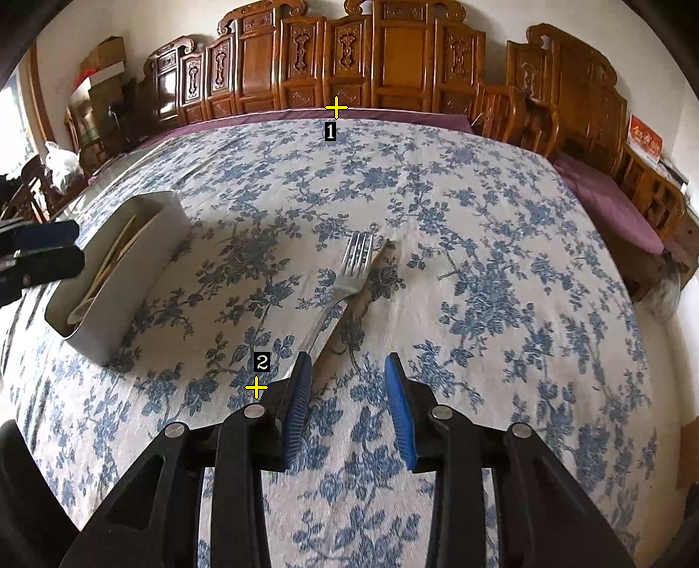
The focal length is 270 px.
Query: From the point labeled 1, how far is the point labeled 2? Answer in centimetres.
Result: 122.6 cm.
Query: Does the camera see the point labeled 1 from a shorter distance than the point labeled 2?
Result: Nope.
